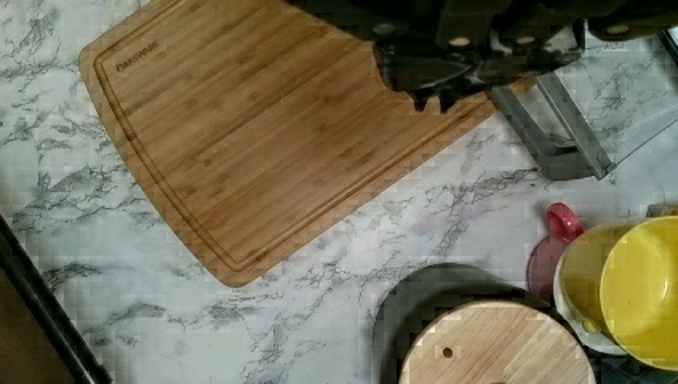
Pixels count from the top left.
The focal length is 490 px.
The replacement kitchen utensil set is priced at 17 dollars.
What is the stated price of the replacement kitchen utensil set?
The stated price is 17 dollars.

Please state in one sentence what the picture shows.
The picture shows a wooden cutting board, a round wooden-topped object and some colourful cup-like vessels on a marble-patterned surface, viewed from above with part of a dark gripper in the frame.

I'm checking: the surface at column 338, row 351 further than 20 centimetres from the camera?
Yes

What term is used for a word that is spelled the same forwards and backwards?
Such a word is called a palindrome.

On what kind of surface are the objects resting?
A white, grey-veined marble-patterned countertop.

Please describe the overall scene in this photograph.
A wooden cutting board lies at an angle on a pale, marble-patterned surface, with dark gripper parts intruding from the top edge. A round wooden lid or disc with a small hole is visible near the bottom. Brightly coloured cups or similar vessels, including a yellow one, are grouped at the right.

